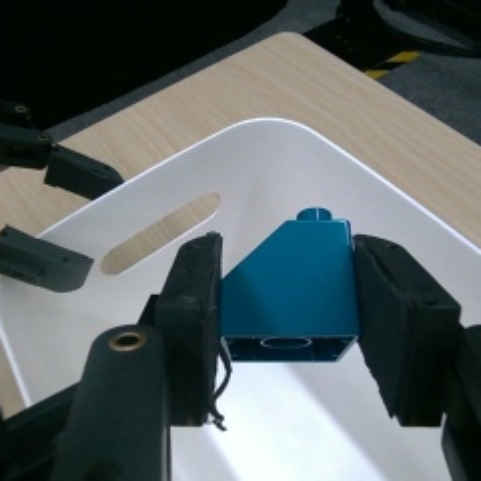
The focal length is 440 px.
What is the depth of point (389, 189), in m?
0.212
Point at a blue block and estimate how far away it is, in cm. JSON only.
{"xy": [289, 315], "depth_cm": 9.7}
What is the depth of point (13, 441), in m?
0.060
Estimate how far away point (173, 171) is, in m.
0.236
